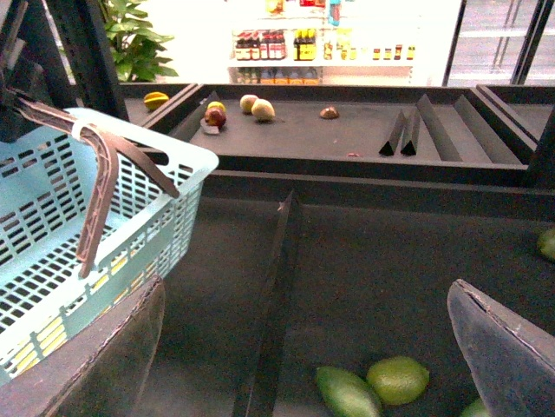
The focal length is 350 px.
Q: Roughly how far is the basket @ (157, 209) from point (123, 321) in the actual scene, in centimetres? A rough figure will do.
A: 32 centimetres
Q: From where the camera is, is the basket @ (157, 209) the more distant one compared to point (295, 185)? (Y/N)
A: N
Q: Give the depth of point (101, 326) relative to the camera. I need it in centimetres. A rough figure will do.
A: 8 centimetres
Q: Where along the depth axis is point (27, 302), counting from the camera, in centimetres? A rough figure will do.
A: 49 centimetres
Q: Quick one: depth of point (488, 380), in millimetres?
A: 82 millimetres
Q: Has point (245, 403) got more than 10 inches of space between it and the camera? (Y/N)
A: Y
